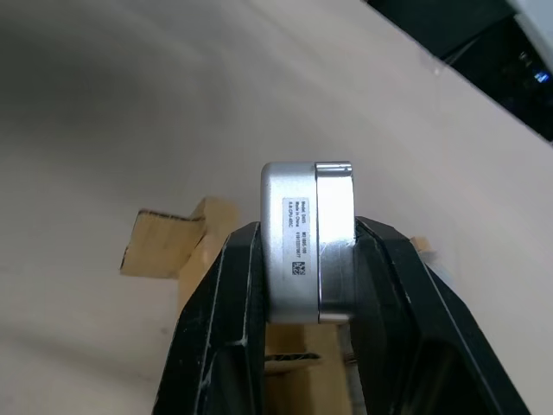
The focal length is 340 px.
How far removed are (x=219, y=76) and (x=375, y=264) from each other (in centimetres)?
20.3

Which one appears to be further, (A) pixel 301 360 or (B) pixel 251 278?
(A) pixel 301 360

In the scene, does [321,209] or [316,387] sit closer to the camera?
[321,209]

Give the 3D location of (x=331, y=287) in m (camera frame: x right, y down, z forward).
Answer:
(0.014, 0.019, 0.080)

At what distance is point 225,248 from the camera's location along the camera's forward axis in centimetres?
7.7

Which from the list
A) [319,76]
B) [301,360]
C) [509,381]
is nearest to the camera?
[509,381]

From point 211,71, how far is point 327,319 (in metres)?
0.204

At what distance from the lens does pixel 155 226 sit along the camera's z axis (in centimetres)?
11.9

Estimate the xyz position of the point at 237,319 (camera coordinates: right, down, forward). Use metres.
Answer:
(-0.006, 0.020, 0.061)

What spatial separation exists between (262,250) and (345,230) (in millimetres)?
21

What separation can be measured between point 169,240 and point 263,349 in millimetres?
67

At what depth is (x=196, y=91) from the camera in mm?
219

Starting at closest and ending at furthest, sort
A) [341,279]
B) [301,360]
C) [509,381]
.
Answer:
[509,381], [341,279], [301,360]

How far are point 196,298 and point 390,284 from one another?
37 mm

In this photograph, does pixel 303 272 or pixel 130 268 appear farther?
pixel 130 268

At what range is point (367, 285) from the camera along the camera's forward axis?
7.2cm

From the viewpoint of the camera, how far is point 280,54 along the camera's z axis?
0.289 metres

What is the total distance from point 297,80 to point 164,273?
0.200 meters

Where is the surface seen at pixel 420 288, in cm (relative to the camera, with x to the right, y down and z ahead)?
(2.7, 1.5, 6.3)

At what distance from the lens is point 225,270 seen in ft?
0.231

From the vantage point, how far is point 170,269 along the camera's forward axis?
0.457ft

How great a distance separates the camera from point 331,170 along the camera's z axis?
0.283 ft

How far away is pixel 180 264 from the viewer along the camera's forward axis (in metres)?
0.137
